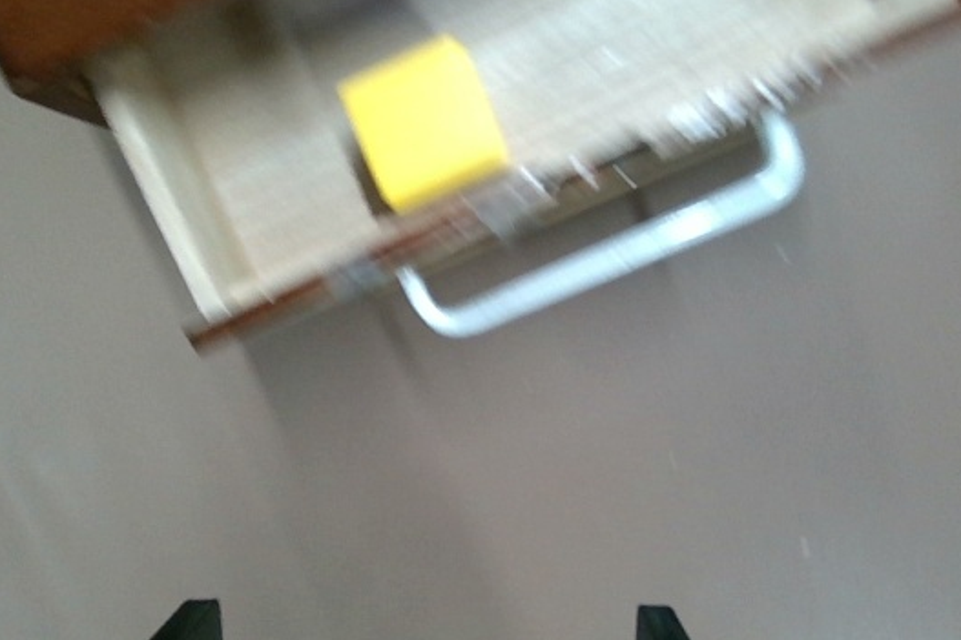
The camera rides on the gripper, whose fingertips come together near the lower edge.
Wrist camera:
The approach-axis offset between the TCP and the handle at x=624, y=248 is 5.4 in.
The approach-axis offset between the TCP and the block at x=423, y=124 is 4.7 in.
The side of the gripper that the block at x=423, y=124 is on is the left.
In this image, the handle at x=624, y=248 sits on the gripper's right.
